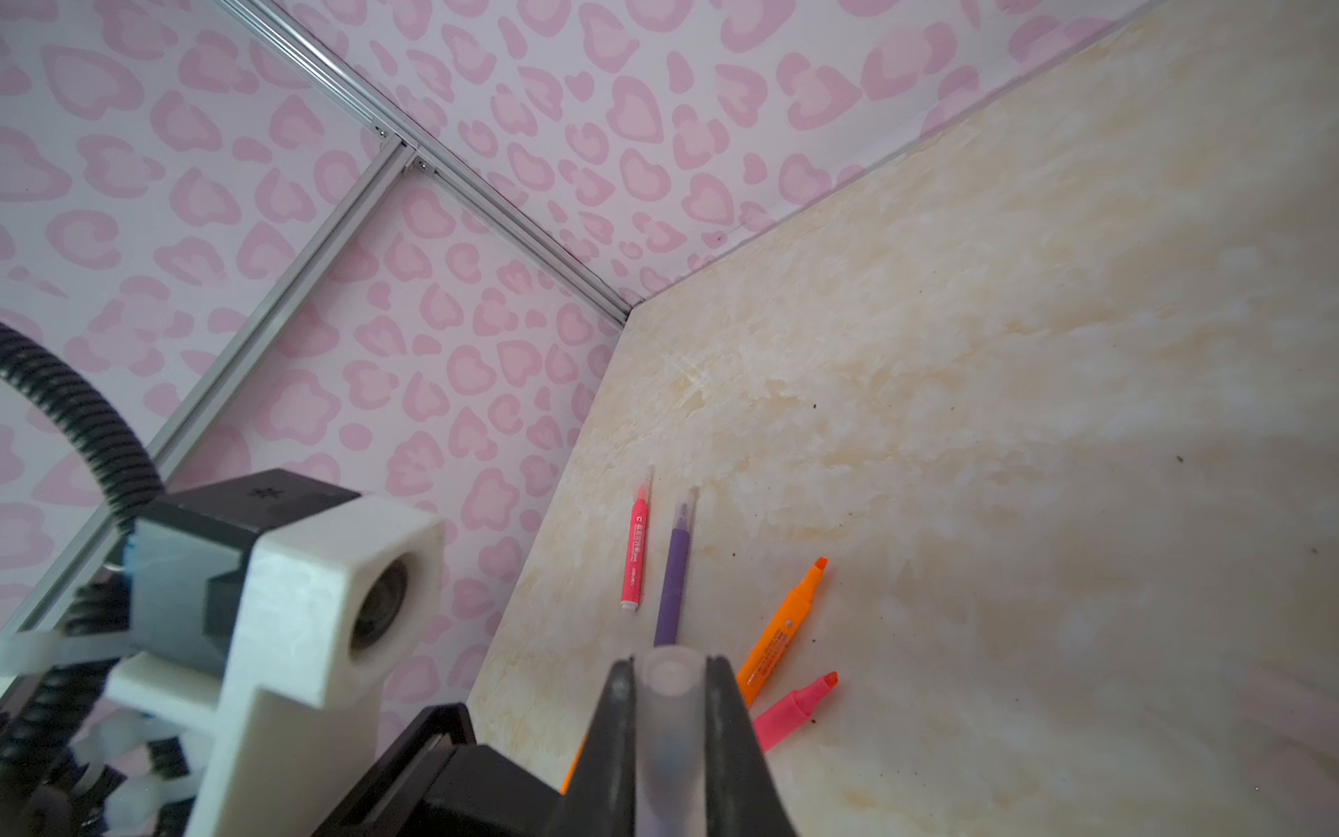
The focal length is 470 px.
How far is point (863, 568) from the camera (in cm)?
27.6
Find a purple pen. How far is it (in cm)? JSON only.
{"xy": [676, 565], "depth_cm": 38.8}
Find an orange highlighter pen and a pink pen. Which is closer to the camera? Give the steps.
Orange highlighter pen: pixel (764, 655), depth ≈ 28.4 cm
Pink pen: pixel (634, 568), depth ≈ 42.8 cm
Compare the depths: 28.4 < 42.8
Closer to the camera: orange highlighter pen
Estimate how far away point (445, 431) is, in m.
0.685
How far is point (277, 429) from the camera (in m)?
0.571
